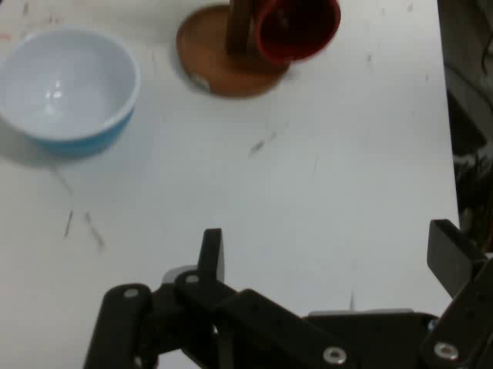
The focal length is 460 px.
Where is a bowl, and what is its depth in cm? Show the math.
Pixel: (71, 78)
Edge pixels: (70, 27), (70, 154)
Span in pixels = 154 - 27 = 127 px
True span: about 13.2 cm
Distance from the camera = focal length * true span / span in pixels = 460 * 13.2 / 127 = 47.8 cm
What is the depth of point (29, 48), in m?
0.474
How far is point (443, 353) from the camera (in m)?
0.094
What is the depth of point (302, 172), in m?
0.538
